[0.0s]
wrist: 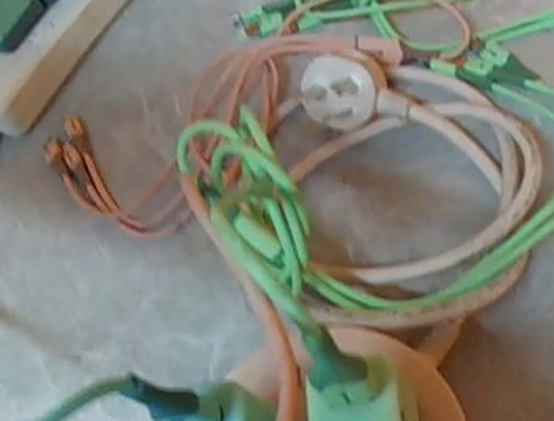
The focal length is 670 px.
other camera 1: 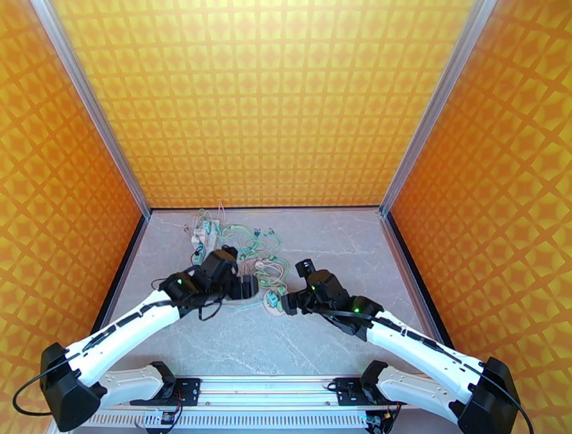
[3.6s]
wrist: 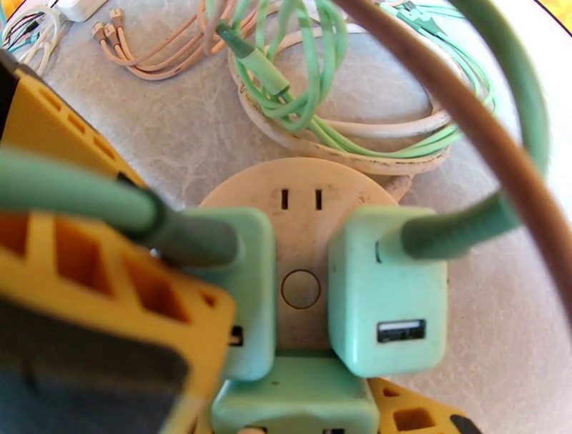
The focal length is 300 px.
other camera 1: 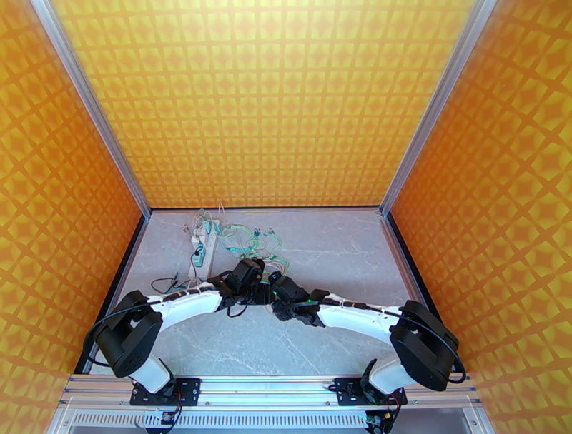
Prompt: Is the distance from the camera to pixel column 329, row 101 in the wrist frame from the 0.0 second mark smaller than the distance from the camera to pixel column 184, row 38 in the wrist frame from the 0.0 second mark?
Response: Yes

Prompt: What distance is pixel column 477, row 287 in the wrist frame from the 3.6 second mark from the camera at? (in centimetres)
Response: The depth is 13.9 centimetres.

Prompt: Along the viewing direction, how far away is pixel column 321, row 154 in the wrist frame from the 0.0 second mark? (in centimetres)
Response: It's 30.1 centimetres away.

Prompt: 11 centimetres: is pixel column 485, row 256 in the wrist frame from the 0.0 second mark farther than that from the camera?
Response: Yes

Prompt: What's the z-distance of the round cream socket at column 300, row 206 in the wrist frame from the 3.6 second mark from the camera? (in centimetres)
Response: The camera is 11.0 centimetres from the round cream socket at column 300, row 206 in the wrist frame from the 3.6 second mark.

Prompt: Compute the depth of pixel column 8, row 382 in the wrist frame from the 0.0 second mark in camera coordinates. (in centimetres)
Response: Pixel column 8, row 382 in the wrist frame from the 0.0 second mark sits about 30.3 centimetres away.

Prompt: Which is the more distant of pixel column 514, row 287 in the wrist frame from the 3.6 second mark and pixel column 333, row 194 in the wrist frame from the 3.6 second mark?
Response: Pixel column 514, row 287 in the wrist frame from the 3.6 second mark.

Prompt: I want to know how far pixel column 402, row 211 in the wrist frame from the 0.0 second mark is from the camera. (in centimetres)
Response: Close to 27.7 centimetres.

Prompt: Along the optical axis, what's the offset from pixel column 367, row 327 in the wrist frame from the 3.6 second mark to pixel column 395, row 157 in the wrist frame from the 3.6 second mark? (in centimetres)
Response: It's 7.2 centimetres deeper.

